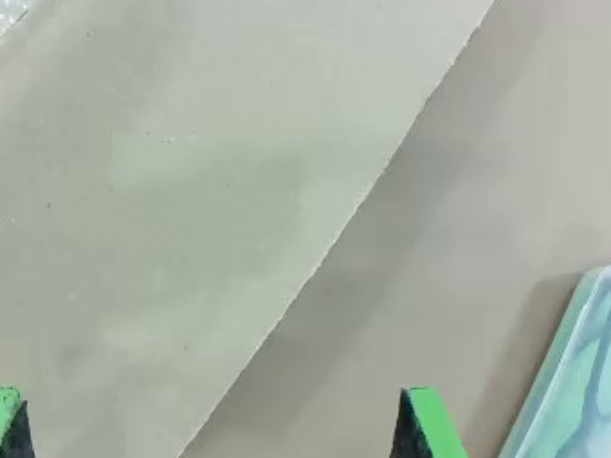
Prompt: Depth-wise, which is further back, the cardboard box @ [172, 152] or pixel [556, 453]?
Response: pixel [556, 453]

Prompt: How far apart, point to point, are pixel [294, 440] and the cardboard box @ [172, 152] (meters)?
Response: about 0.132 m

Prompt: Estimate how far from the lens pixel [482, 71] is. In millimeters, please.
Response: about 295 mm

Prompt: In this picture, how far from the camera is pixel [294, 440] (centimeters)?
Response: about 24.8 cm

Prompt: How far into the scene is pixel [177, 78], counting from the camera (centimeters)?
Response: about 16.8 cm

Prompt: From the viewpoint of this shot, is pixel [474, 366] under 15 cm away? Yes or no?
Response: no

